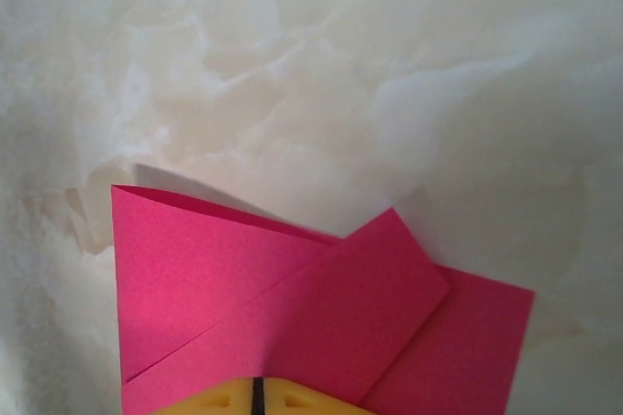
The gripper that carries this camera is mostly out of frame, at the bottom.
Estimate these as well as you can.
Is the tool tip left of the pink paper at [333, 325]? yes
